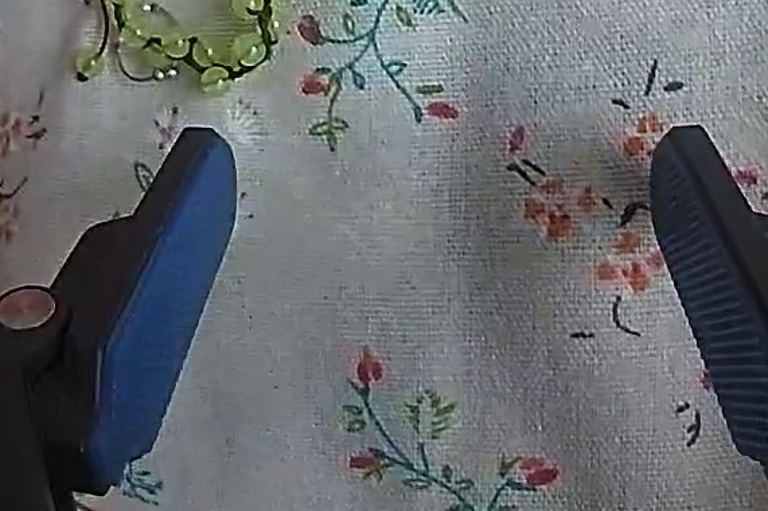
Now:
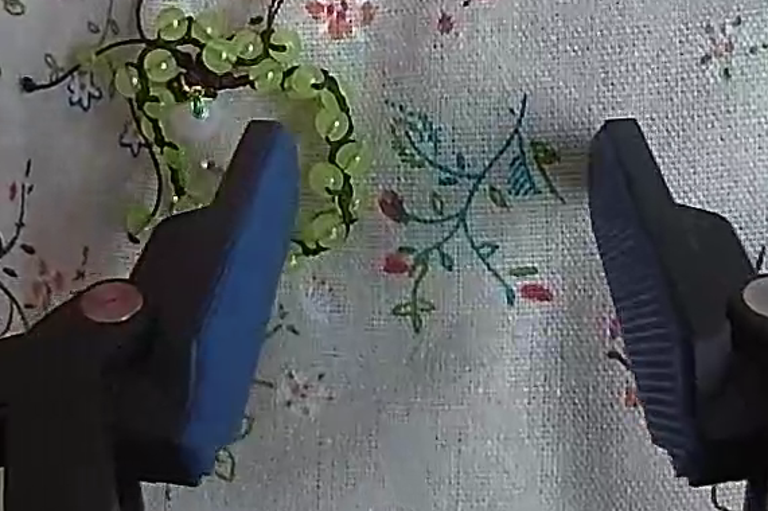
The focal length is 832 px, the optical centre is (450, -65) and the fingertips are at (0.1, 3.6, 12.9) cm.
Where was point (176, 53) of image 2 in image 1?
out of view
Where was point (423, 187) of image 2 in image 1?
[336, 9]
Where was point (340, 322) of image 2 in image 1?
[263, 143]
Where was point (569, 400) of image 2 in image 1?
[472, 214]
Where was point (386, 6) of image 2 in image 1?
out of view
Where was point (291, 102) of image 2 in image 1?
out of view
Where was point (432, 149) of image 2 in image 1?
out of view
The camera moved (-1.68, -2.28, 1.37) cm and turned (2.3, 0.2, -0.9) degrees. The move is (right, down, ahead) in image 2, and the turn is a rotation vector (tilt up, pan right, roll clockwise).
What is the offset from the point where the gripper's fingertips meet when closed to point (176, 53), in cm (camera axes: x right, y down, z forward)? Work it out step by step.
Same point in image 1: out of view, so can't triangulate
Depth by eye ≈ 14.6 cm
Right of the camera ≈ -5.0 cm
Down from the camera ≈ 2.2 cm
Offset = (right, down, depth) − fingertips = (-5.0, 2.2, 14.6) − (0.1, 3.6, 12.9) = (-5.1, -1.4, 1.7) cm
Would closing now pinch that exact spot? no
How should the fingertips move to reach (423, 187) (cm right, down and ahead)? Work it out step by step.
Same point in image 1: (336, 9)
Lens distortion: small
With the camera's turn undone = (336, 9) rotated by (-2.3, -0.2, 0.9) degrees = (331, 41)
Disparity in y = 41 − 187 = -146 px
Pixels from centre = 41 − (-65) = 106 px
Depth = (focal length × move down − pixels from centre × move ahead) / disparity = (832 × (-2.28) − 106 × 1.37) / (-146) = (-1896.96 − 145.22) / (-146) = -2042.18 / (-146) = 14.0 cm
Right of the camera ≈ -0.5 cm
Down from the camera ≈ 4.4 cm
Offset = (right, down, depth) − fingertips = (-0.5, 4.4, 14.0) − (0.1, 3.6, 12.9) = (-0.6, 0.8, 1.1) cm
Would closing now pinch that exact spot? maybe
